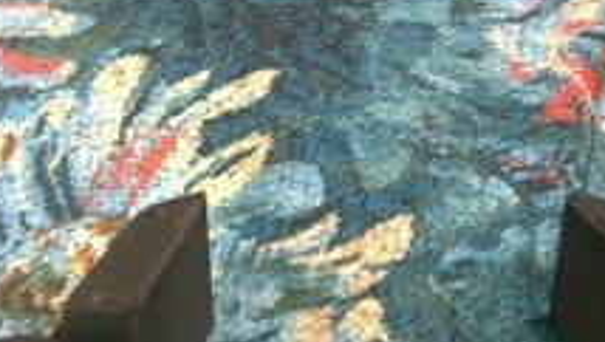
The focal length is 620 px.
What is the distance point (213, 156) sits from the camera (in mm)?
133

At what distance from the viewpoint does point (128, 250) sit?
8.0cm

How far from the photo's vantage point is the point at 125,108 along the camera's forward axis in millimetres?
140

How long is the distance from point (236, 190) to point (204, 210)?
0.035 metres

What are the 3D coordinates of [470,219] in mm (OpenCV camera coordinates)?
(33, 9, 118)

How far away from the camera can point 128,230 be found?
8.6 centimetres

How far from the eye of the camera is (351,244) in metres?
0.123

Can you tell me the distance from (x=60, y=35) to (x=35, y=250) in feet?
0.181

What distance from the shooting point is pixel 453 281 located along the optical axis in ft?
0.387

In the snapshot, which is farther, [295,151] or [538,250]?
[295,151]

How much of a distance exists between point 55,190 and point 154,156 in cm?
2.1

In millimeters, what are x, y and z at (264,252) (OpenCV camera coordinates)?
(-7, 15, 114)

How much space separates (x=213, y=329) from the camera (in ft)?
0.324

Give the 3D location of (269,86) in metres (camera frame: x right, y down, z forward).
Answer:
(-0.007, -0.019, 0.142)

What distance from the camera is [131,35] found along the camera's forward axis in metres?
0.151

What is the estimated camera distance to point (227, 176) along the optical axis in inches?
5.15

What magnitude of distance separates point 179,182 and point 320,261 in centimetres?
3.5

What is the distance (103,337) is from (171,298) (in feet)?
0.040

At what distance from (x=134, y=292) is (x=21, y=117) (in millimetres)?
85
